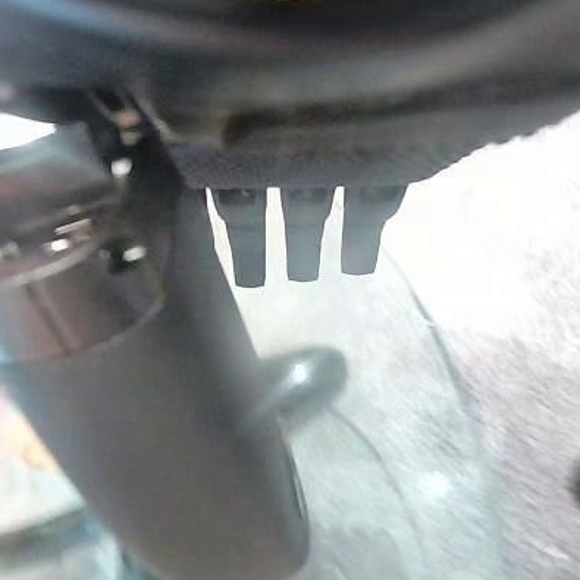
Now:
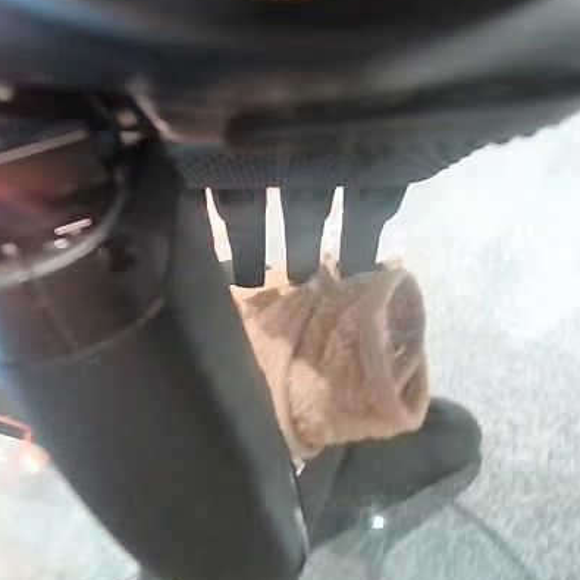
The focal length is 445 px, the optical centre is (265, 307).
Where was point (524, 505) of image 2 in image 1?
[376, 409]
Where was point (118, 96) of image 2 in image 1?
on the gripper
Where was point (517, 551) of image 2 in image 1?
[370, 439]
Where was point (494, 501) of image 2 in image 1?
[357, 407]
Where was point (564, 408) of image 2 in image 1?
[406, 340]
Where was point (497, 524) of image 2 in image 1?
[358, 423]
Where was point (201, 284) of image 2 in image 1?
on the gripper
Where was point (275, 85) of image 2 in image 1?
on the gripper
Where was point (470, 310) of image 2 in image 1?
hidden
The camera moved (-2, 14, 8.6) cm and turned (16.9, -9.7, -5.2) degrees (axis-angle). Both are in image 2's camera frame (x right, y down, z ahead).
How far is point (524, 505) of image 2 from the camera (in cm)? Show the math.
Same point in image 1: (376, 409)
Lens distortion: small
With the camera's turn undone = (376, 409) rotated by (-16.9, 9.7, 5.2) degrees = (463, 590)
Disparity in y = 590 - 505 = 85 px
Pixels from centre = 590 - 307 = 283 px
Depth = (focal length * move down - pixels from centre * move ahead) / disparity = (445 * 14 - 283 * 8.6) / 85 = (6230 - 2433.8) / 85 = 3796.2 / 85 = 44.7 cm
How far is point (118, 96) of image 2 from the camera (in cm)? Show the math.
Same point in image 1: it moves with the camera, so can't triangulate
Estimated depth ≈ 5.4 cm
